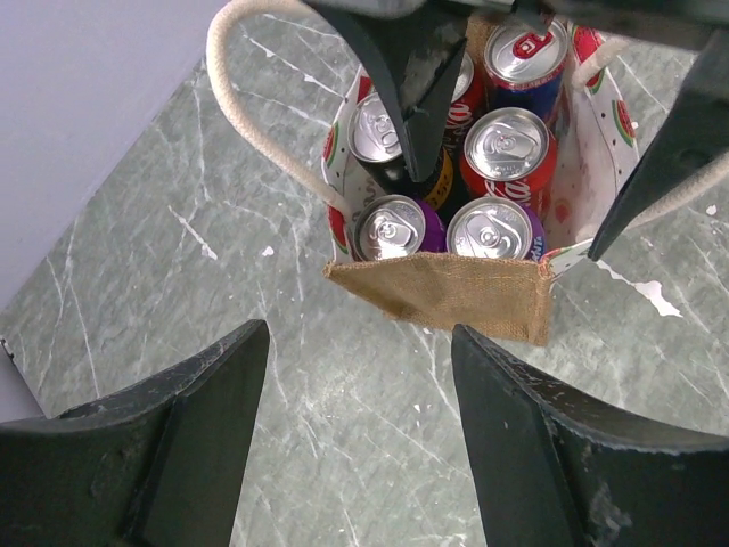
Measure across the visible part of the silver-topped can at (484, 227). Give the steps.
Real size ≈ 5.1 cm
Edge pixels: (450, 226), (531, 229)
Apparent size = sqrt((531 - 450)^2 + (229 - 226)^2) = 81 px
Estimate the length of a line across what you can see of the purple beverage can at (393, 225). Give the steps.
Real size ≈ 6.0 cm
Edge pixels: (355, 231), (439, 220)
Apparent size = sqrt((439 - 355)^2 + (231 - 220)^2) = 85 px
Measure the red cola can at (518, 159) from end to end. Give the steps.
Real size ≈ 6.2 cm
Edge pixels: (465, 142), (553, 171)
Apparent size = sqrt((553 - 465)^2 + (171 - 142)^2) = 93 px
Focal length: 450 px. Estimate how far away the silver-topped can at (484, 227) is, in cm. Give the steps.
Depth = focal length * real size / apparent size = 450 * 5.1 / 81 = 28.3 cm
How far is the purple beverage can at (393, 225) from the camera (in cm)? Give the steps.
Depth = focal length * real size / apparent size = 450 * 6.0 / 85 = 31.8 cm
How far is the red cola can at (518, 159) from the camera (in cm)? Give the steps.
Depth = focal length * real size / apparent size = 450 * 6.2 / 93 = 30.0 cm
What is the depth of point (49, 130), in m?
0.506
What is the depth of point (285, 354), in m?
0.442
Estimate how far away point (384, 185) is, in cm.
31.6
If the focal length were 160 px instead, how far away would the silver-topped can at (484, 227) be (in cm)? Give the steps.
Depth = focal length * real size / apparent size = 160 * 5.1 / 81 = 10.1 cm
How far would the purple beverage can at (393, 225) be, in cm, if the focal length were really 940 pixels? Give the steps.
Depth = focal length * real size / apparent size = 940 * 6.0 / 85 = 66.4 cm
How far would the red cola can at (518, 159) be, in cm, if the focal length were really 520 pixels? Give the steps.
Depth = focal length * real size / apparent size = 520 * 6.2 / 93 = 34.7 cm
